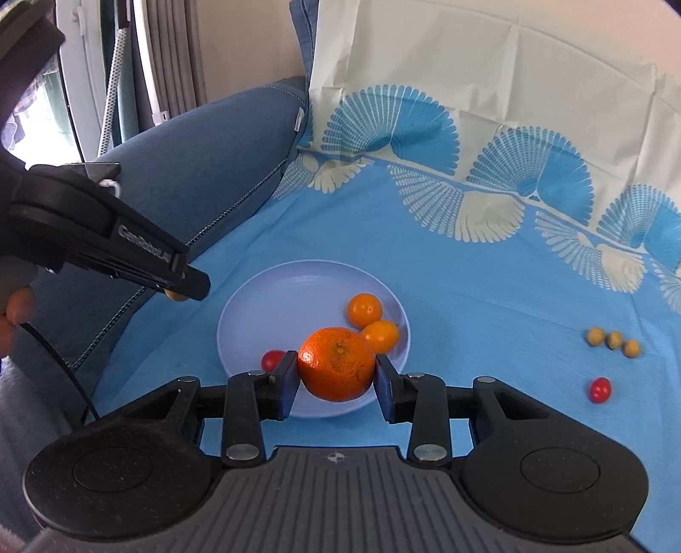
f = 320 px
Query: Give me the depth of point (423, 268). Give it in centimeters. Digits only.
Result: 41.1
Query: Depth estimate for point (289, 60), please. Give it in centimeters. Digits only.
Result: 69.6
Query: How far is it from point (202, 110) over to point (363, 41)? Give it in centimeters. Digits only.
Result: 31.9
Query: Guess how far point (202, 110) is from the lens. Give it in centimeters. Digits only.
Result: 44.6
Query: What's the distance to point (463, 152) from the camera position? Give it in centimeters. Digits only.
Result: 50.5
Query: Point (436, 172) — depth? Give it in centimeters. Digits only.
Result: 52.7
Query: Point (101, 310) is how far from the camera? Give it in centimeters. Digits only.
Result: 27.0
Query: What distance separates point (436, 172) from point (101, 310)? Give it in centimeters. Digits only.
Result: 54.7
